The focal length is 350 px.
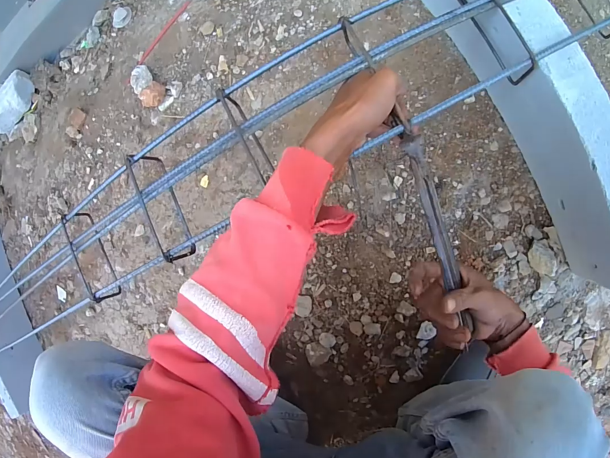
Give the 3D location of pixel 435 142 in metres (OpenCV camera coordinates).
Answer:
(0.211, -0.136, 0.523)

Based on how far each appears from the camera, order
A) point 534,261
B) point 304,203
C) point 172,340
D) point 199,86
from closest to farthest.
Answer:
point 172,340, point 304,203, point 534,261, point 199,86

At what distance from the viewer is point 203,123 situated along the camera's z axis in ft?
2.107

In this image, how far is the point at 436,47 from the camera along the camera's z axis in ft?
1.643

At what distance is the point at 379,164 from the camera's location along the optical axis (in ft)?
1.824

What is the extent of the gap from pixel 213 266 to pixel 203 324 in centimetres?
4.8

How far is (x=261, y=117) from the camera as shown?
1.180ft

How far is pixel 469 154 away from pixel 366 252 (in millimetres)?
233

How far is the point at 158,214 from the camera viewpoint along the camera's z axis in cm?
67.6

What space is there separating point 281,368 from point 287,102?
474 mm

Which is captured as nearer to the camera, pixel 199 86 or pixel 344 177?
pixel 344 177

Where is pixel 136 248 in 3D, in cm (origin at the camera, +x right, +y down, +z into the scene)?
(-36.9, 4.6, 70.6)

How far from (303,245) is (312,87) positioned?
168 millimetres

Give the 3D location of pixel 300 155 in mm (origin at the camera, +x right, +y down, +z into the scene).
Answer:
(-4, -62, 294)

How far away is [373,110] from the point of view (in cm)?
30.2

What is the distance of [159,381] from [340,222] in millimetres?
214

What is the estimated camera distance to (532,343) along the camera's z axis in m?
0.335

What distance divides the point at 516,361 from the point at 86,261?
2.872 ft

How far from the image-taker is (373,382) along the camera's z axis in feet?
1.877

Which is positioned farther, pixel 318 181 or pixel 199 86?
pixel 199 86

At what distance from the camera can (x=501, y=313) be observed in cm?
34.9

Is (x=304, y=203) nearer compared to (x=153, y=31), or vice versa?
(x=304, y=203)

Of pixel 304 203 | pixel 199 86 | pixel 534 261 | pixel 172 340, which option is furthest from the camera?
pixel 199 86
